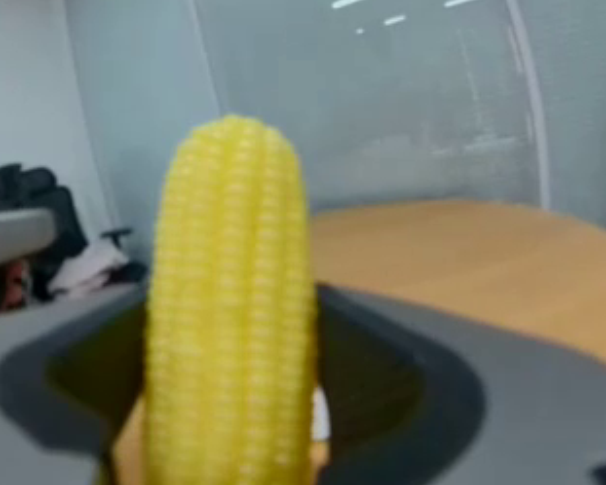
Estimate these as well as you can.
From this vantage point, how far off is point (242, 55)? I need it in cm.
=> about 92.8 cm
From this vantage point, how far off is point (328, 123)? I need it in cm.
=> about 94.9 cm
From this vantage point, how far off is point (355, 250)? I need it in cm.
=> about 73.5 cm
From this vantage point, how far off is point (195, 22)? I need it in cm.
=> about 90.4 cm
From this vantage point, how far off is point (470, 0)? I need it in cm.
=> about 62.9 cm
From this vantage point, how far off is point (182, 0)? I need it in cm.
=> about 88.1 cm
